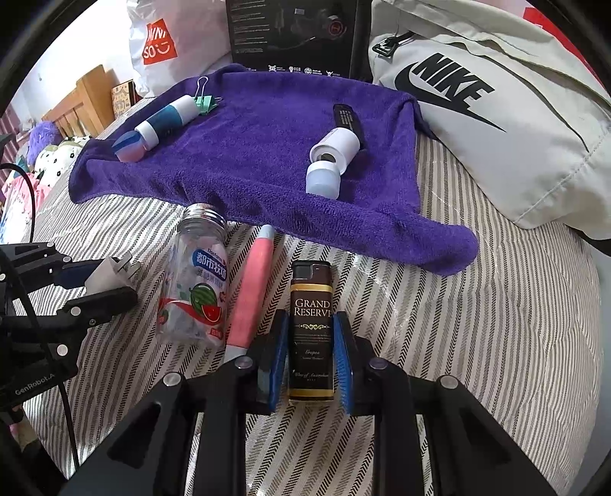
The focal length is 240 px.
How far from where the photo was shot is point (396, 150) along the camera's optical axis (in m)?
0.156

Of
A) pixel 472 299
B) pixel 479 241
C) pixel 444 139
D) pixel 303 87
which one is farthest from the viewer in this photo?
pixel 303 87

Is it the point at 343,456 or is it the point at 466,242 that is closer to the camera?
the point at 343,456

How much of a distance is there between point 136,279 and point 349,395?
15.6cm

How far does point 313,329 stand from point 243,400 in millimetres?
57

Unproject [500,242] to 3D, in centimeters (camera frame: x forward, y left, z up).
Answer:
(15.6, -16.7, 1.4)

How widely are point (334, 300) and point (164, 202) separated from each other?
6.38 inches

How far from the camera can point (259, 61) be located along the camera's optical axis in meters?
0.280

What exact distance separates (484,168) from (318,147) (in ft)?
0.523

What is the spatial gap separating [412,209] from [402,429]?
0.102 metres

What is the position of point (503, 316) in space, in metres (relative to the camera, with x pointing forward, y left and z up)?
(0.124, -0.140, -0.042)

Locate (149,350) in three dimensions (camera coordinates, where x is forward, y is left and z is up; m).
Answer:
(0.112, 0.100, -0.056)

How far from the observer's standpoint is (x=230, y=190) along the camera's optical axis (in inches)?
4.97

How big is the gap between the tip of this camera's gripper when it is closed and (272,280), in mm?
35

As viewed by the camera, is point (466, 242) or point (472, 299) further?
point (472, 299)

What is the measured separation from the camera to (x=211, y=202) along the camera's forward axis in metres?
0.140

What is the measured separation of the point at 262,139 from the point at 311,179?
92 mm

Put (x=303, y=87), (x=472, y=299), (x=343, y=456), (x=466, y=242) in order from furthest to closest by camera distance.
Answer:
(x=303, y=87)
(x=472, y=299)
(x=466, y=242)
(x=343, y=456)

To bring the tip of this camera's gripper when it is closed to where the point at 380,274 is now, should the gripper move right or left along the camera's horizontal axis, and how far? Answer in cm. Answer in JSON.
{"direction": "right", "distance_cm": 4.1}

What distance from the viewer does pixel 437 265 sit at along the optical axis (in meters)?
0.128

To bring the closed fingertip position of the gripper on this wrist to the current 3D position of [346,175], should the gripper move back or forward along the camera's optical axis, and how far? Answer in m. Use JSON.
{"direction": "forward", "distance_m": 0.044}

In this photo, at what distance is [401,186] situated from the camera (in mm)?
130

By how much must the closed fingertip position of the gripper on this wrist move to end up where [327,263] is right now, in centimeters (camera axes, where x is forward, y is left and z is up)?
(0.5, -0.8, 3.4)

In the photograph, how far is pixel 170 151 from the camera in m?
0.197

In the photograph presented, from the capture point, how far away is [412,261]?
121 mm

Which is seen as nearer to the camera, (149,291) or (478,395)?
(478,395)

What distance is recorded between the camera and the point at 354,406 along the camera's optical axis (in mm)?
64
